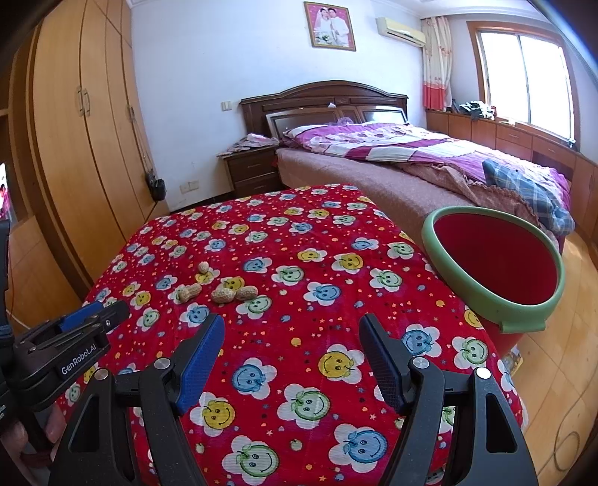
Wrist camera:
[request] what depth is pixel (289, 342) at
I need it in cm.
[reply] Looks like 19.9cm.
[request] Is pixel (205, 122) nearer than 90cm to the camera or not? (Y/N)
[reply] N
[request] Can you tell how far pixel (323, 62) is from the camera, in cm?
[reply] 178.1cm or so.
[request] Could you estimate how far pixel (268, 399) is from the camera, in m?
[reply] That's 0.155m.
